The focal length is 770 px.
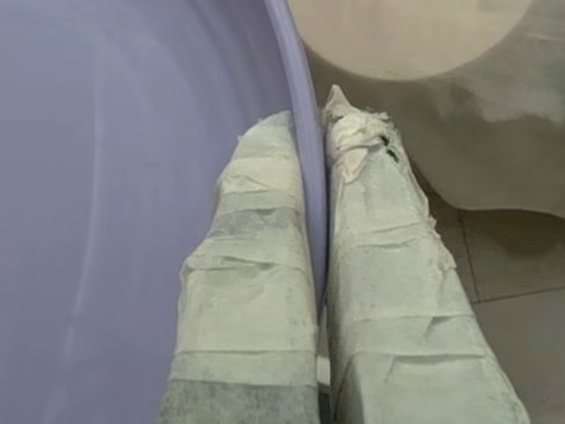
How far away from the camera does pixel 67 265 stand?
0.556ft

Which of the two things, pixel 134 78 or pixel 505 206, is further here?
pixel 505 206

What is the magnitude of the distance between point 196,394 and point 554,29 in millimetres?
650

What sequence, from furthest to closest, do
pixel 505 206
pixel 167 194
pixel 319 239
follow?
1. pixel 505 206
2. pixel 167 194
3. pixel 319 239

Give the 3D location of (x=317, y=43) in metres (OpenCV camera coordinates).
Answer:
(0.032, -0.158, 0.714)

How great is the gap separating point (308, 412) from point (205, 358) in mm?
14

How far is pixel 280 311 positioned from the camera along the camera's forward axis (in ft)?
0.310

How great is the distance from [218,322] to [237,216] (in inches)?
0.81

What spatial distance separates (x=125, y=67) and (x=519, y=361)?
3.316 feet

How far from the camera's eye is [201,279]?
9.9cm

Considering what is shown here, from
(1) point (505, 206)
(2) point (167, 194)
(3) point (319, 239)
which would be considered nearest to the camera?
(3) point (319, 239)

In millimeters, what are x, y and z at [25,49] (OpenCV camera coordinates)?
(-61, -39, 177)

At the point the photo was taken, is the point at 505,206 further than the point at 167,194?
Yes

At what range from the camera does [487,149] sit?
29.18 inches

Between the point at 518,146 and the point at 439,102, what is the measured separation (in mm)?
88

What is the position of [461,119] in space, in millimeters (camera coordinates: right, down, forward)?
(164, -86, 710)

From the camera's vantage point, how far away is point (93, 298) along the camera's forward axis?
16.6cm

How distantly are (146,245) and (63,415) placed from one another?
4.1 centimetres

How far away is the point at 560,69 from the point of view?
66.1cm

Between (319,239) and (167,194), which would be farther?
(167,194)

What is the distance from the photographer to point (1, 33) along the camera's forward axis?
17.9 centimetres

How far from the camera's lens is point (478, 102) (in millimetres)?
690

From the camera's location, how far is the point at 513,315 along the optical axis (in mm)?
1099
